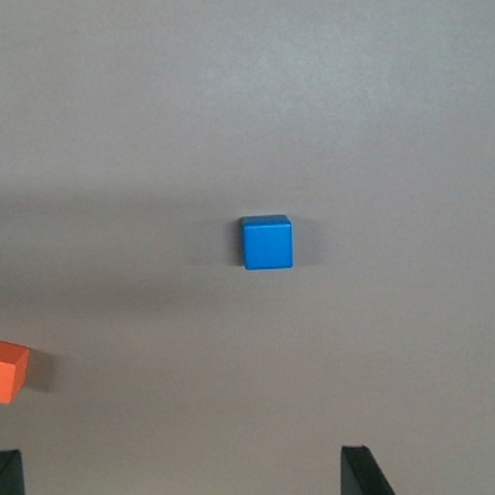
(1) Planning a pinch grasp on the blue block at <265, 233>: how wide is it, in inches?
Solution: 2.0 inches
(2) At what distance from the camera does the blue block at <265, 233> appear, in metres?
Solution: 0.557 metres
